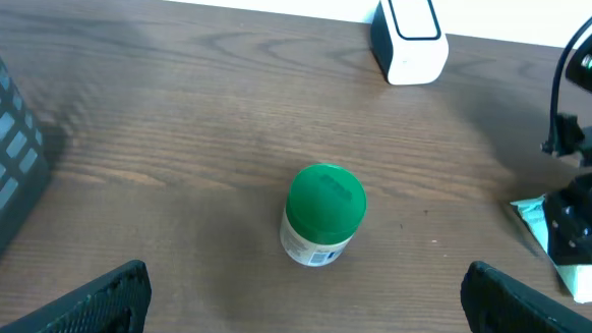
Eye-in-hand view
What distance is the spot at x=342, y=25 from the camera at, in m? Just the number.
0.563
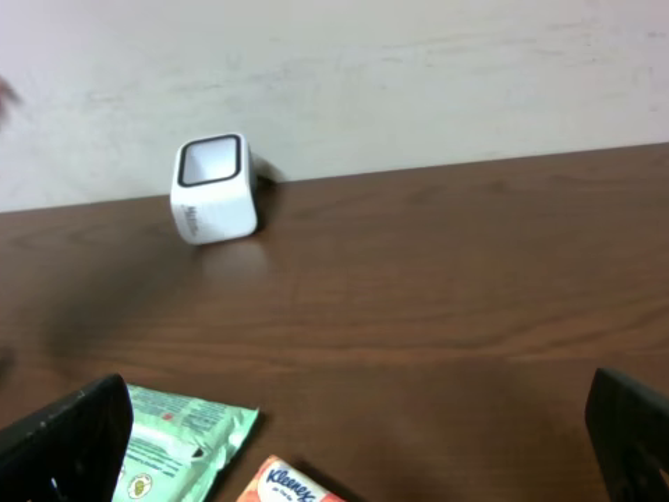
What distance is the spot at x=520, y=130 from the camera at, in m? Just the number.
0.546
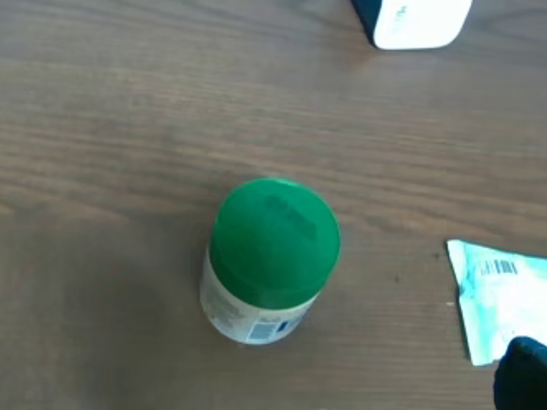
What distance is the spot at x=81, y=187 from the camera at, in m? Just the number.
0.360
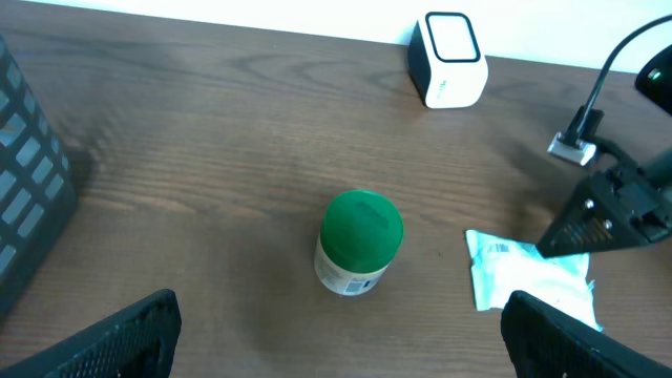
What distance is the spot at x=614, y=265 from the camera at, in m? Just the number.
0.386
